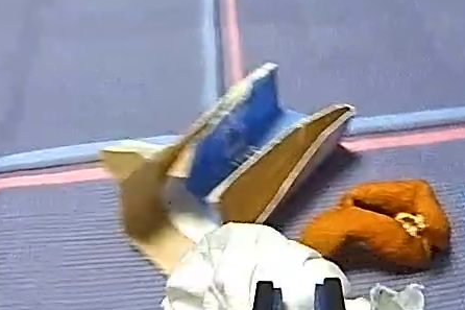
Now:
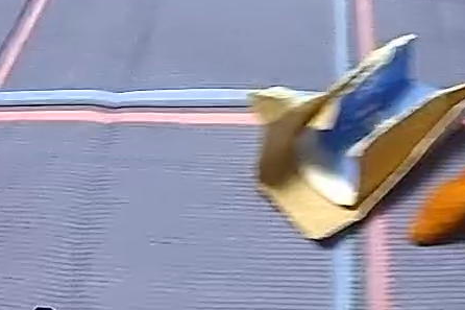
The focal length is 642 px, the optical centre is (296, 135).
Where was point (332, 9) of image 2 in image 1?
[202, 44]
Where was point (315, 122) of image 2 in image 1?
[173, 171]
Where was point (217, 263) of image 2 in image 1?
out of view
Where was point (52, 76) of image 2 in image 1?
out of view
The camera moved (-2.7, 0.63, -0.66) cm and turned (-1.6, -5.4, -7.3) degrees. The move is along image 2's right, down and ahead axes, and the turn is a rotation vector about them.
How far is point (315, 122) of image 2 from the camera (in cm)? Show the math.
Same point in image 1: (173, 171)
Lens distortion: small
Without the rotation = (173, 171) rotated by (1.6, 5.4, 7.3) degrees = (232, 141)
Disparity in x = 232 - 315 = -83 px
Pixels from centre = 232 - 296 = -64 px
Depth = (focal length * move right - pixels from centre * move ahead) / disparity = (642 * (-2.7) - (-64) * (-0.66)) / (-83) = (-1733.4 - 42.24) / (-83) = -1775.64 / (-83) = 21.4 cm
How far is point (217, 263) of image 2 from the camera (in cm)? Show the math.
Same point in image 1: out of view, so can't triangulate
Depth ≈ 20.4 cm
